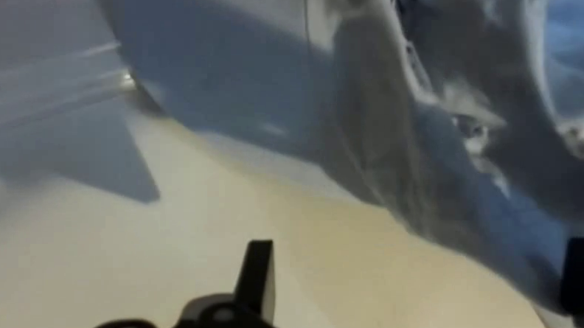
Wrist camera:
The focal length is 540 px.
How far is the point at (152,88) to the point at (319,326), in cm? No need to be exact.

11 cm.

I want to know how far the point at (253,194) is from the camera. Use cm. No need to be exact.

20 cm.

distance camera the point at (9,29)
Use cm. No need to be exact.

19 cm.

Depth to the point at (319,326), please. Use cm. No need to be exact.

20 cm.

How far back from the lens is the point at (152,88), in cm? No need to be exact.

20 cm.

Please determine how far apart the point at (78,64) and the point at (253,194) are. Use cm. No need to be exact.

8 cm.

